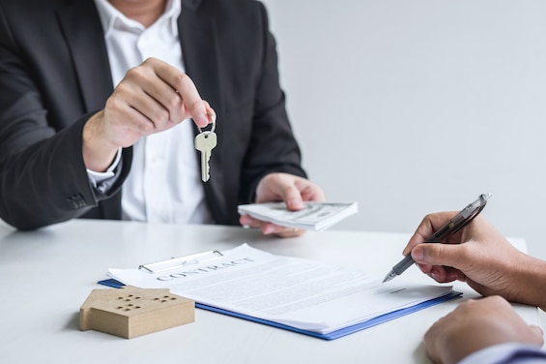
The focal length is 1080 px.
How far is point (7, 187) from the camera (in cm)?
146.2
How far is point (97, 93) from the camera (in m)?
1.65
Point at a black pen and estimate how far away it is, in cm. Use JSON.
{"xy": [444, 232], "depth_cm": 111.4}
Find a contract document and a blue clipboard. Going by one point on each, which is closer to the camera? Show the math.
Contract document: pixel (286, 290), depth ~ 107.4 cm
Blue clipboard: pixel (316, 334), depth ~ 95.6 cm
Comparison: 95.6 < 107.4
Answer: blue clipboard
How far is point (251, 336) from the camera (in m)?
0.96
